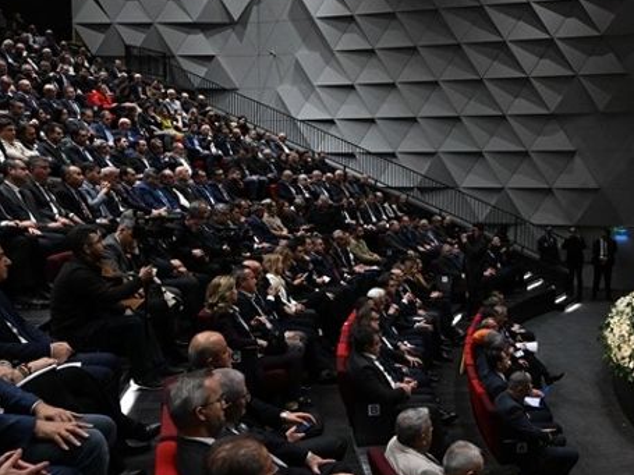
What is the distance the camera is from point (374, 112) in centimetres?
1763

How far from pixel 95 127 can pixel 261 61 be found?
716 centimetres

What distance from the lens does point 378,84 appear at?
17512mm

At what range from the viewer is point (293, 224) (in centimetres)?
1151

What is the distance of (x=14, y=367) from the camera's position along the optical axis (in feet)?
13.2

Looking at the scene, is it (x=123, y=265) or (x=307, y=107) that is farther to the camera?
(x=307, y=107)

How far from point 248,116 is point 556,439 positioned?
14141 millimetres

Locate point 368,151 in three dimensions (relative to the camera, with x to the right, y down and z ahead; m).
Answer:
(1.28, -2.00, 17.73)

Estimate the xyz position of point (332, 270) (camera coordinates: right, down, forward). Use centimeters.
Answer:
(25, 42, 980)

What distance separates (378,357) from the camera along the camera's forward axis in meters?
5.97

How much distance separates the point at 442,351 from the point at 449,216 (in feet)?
26.9

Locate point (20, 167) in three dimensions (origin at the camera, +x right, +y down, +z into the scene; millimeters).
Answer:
(-2433, -596, 7116)

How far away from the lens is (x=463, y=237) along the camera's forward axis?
47.7ft

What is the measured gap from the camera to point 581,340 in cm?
1047

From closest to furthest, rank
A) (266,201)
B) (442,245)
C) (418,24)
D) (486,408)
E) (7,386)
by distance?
(7,386)
(486,408)
(266,201)
(442,245)
(418,24)

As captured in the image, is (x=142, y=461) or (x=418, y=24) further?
(x=418, y=24)

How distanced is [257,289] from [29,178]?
224cm

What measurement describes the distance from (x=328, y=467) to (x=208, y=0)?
16.4 meters

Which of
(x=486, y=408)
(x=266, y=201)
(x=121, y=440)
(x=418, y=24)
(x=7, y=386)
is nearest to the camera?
(x=7, y=386)

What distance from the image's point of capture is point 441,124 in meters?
17.2

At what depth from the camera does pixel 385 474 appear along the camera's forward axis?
3340 mm

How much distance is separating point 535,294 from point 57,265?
27.8 feet
